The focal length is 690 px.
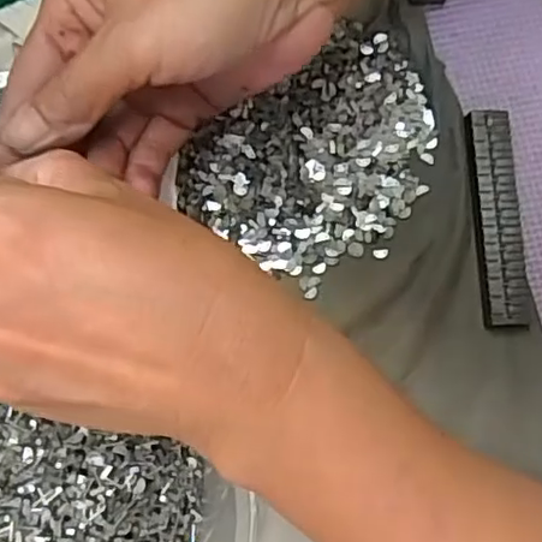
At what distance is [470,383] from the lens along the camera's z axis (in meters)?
0.30

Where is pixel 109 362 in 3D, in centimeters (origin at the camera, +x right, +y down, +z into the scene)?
(-4.1, 2.3, 17.3)

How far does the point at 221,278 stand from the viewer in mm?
178

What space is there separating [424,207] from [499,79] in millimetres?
76

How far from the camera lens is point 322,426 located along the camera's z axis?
0.18 meters

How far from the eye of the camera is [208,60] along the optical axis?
0.22 meters

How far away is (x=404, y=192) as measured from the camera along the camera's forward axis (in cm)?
31.9

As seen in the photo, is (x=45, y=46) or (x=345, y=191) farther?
(x=345, y=191)

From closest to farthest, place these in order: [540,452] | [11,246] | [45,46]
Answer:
[11,246]
[45,46]
[540,452]

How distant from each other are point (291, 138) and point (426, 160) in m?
0.07

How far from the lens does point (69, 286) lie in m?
0.17

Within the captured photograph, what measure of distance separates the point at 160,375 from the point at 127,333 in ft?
0.05

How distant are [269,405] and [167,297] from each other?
0.04 meters

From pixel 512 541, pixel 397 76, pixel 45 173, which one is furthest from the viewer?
pixel 397 76

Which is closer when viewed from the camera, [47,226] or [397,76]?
[47,226]

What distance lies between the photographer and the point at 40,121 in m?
0.23

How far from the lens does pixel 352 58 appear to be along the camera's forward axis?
322 mm

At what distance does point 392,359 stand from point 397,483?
0.12 meters

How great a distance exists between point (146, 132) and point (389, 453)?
0.15 m

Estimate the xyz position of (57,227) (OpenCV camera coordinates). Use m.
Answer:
(-0.051, -0.010, 0.166)

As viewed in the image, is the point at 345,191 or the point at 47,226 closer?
the point at 47,226

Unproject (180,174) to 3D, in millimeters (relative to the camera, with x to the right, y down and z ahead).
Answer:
(-41, -43, 313)

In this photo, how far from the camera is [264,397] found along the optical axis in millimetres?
177
